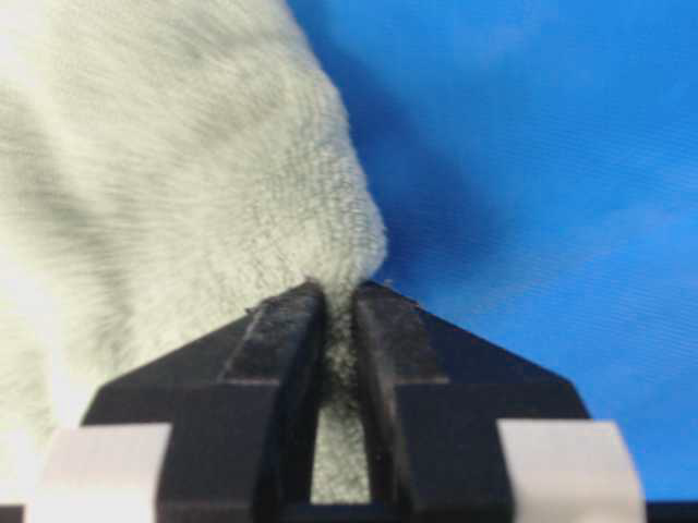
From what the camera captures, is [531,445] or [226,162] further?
[226,162]

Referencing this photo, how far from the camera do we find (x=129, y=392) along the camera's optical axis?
8.6 centimetres

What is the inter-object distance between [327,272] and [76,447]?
0.076 meters

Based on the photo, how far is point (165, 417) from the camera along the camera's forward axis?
81mm

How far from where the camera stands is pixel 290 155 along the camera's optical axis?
0.158m

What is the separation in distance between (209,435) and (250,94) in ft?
0.338

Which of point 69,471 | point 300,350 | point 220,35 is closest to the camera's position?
point 69,471

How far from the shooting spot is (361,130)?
0.587 ft

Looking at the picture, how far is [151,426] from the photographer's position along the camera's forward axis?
79 mm

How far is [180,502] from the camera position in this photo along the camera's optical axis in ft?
0.252

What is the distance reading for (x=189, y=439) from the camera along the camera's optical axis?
78mm

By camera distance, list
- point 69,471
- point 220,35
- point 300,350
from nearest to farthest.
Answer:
point 69,471 → point 300,350 → point 220,35

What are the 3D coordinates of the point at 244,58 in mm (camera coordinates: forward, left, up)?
(163, 23, 49)

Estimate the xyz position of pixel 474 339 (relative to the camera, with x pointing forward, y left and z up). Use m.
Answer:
(0.111, -0.020, -0.011)

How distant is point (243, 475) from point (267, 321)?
0.149ft

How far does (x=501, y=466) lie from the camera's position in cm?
7.8

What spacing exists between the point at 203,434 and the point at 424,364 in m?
0.034

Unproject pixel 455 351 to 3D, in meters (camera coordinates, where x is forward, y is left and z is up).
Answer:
(0.104, -0.016, -0.012)

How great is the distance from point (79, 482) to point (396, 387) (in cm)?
4.0

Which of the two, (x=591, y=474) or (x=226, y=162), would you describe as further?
(x=226, y=162)

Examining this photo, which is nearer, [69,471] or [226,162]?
[69,471]

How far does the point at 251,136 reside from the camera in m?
0.163
